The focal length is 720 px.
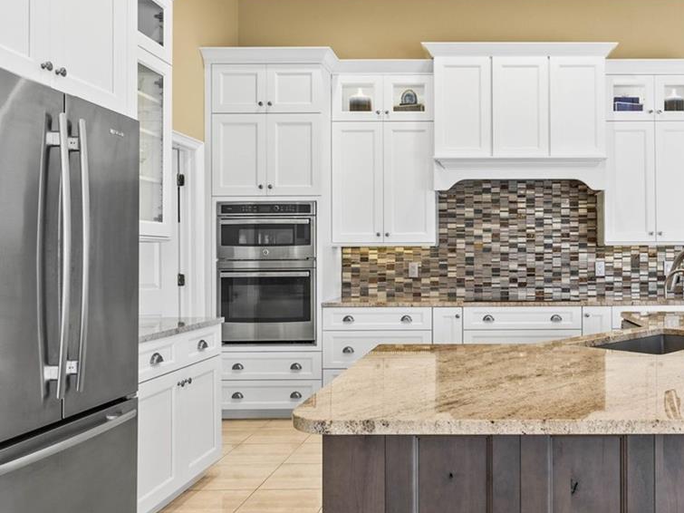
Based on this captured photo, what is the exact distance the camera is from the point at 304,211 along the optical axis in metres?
5.33

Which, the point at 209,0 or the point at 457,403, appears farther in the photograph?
the point at 209,0

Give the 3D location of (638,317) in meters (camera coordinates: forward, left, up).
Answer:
(4.66, -2.03, -0.42)

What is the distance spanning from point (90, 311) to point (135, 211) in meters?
0.48

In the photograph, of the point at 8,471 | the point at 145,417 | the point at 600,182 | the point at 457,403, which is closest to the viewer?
the point at 457,403

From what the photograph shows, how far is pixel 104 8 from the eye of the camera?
9.82 feet

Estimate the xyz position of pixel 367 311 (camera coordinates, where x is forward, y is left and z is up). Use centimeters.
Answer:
(514, -20, -39)

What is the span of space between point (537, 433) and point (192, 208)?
4095mm

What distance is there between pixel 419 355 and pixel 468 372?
1.44 ft

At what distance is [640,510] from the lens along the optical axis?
1573mm

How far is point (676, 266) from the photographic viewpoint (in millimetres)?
2301

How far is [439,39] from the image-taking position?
568 centimetres

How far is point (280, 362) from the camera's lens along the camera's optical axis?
17.4 feet

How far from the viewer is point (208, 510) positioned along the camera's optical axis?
12.0 feet

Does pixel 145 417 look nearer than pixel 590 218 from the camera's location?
Yes

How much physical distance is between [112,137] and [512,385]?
5.80 feet

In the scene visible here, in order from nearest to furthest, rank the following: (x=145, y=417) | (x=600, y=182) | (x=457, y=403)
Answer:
(x=457, y=403), (x=145, y=417), (x=600, y=182)

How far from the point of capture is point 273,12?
5950 millimetres

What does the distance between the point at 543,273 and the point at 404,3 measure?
2386 millimetres

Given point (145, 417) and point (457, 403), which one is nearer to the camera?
point (457, 403)

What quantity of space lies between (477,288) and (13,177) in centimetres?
378

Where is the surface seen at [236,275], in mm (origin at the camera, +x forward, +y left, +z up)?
(5353, 698, -142)

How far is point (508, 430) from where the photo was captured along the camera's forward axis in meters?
1.46
